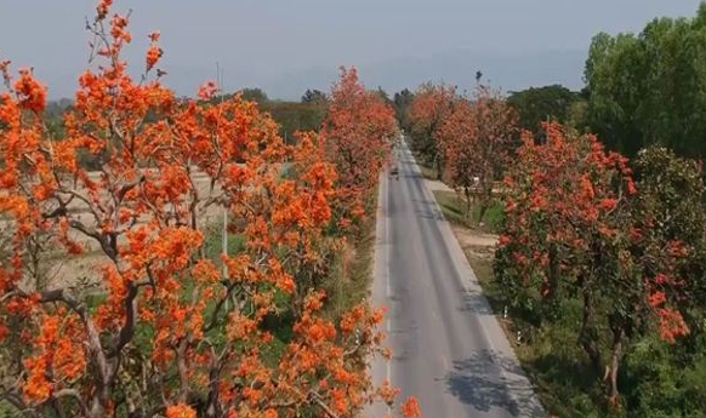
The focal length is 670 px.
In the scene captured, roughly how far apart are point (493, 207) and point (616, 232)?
4262cm

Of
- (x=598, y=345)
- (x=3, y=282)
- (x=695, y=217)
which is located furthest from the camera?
(x=598, y=345)

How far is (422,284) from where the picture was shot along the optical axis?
140 feet

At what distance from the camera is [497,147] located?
200 feet

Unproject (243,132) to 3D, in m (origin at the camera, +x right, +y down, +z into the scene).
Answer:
(-2.54, -1.77, 15.74)

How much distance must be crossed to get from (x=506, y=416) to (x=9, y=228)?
758 inches

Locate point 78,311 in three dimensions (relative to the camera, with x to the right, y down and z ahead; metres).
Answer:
(-4.83, 1.82, 12.04)

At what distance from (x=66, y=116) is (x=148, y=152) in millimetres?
1866

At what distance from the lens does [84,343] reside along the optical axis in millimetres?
13308

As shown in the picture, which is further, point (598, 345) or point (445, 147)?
point (445, 147)

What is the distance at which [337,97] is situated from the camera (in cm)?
6472

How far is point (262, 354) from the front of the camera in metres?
27.9

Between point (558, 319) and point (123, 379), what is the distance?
979 inches

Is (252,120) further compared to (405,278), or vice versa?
(405,278)

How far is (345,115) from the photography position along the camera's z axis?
52.8m

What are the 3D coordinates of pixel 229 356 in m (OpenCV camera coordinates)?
(-2.77, 3.34, 15.20)

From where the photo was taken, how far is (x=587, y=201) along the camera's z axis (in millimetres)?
25041

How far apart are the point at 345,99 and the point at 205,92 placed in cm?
5066

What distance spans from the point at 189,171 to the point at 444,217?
4996 centimetres

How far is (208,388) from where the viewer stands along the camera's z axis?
1599cm

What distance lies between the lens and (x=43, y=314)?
14.2 meters

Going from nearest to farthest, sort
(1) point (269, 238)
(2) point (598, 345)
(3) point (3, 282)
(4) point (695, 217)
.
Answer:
(3) point (3, 282) → (1) point (269, 238) → (4) point (695, 217) → (2) point (598, 345)
